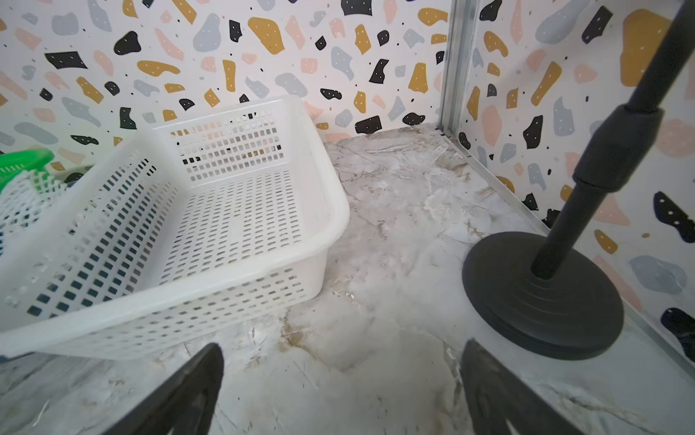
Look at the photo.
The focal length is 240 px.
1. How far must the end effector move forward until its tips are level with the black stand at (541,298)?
About 90 mm
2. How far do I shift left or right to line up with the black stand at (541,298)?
Right 163 mm
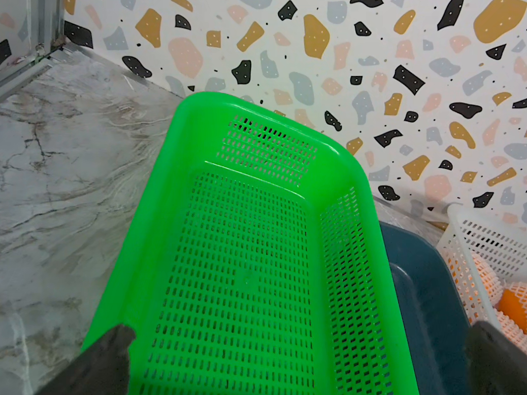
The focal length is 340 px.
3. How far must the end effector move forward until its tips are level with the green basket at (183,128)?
About 282 mm
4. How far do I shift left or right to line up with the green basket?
Left 123 mm
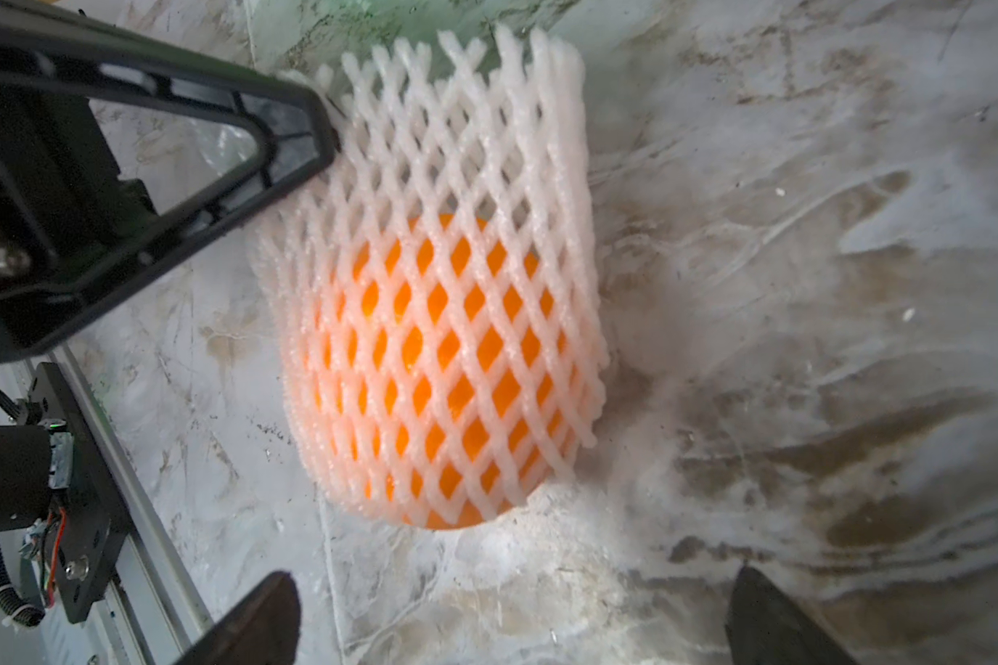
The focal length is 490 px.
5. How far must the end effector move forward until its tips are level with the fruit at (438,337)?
About 34 mm
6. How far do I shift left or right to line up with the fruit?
Left 18 mm
